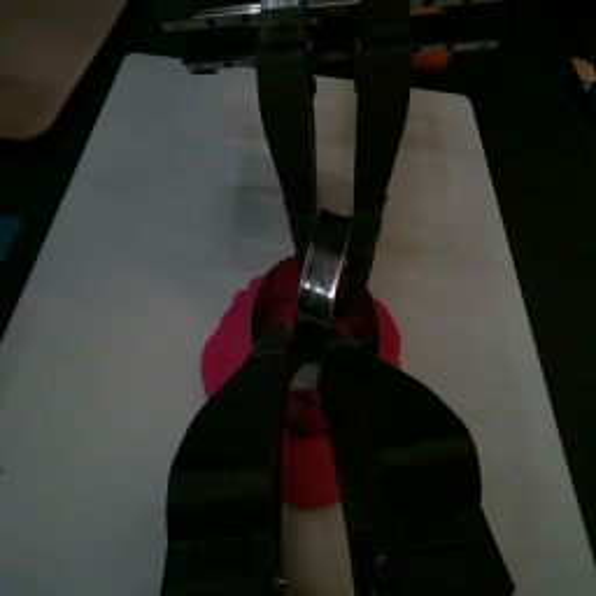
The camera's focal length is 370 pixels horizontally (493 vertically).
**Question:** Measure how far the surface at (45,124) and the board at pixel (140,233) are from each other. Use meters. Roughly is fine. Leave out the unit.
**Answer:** 0.08

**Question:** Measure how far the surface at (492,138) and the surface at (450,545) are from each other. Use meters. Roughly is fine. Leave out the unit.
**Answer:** 0.21

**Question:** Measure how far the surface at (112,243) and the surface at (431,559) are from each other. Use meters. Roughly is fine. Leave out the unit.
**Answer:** 0.17

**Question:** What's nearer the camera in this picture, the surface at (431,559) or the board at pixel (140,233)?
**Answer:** surface at (431,559)

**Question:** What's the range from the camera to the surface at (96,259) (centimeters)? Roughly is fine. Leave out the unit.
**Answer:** 17

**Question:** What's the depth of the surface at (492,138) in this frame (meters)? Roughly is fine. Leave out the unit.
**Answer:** 0.22

